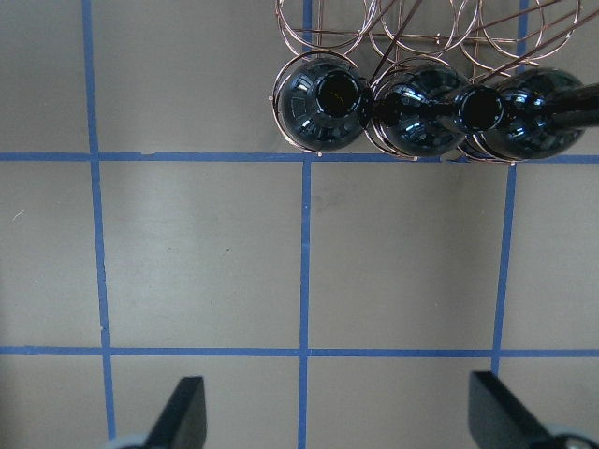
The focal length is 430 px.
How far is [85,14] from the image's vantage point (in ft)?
1.547

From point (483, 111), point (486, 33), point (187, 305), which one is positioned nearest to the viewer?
point (483, 111)

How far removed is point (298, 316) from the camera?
1.726 feet

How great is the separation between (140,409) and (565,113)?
1.825 feet

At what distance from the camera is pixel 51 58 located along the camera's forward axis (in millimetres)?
479

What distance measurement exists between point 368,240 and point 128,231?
283 millimetres

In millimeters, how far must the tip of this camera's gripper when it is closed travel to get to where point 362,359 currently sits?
396

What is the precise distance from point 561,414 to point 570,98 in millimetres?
444

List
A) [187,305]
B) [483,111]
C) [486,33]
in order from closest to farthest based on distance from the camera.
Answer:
[483,111]
[486,33]
[187,305]

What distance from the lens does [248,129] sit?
49.1cm

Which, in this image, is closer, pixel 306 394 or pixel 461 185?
pixel 461 185

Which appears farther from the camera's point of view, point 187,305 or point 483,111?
point 187,305

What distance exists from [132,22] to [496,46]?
15.71 inches

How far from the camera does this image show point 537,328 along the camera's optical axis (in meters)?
0.528

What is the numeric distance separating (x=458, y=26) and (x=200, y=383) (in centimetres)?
46.5

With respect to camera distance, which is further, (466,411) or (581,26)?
(466,411)

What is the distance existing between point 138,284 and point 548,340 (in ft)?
1.658

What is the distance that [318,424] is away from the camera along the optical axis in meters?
0.549

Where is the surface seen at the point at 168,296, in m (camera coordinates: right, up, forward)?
(-0.165, -0.091, 0.523)

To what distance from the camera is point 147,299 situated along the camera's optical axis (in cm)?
52.3

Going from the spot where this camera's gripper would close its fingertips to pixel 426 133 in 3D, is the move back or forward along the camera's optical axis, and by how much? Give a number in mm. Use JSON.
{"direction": "forward", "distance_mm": 157}

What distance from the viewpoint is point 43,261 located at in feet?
1.692

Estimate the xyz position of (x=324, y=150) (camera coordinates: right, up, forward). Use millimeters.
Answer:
(15, 58, 348)

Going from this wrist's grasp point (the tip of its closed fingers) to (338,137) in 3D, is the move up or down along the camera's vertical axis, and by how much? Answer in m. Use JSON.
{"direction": "up", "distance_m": 0.124}

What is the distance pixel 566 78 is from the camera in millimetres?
320

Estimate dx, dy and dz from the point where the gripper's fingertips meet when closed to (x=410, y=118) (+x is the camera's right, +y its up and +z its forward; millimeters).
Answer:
(67, 136, 158)

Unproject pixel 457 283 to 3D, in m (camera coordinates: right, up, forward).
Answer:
(0.183, -0.075, 0.519)
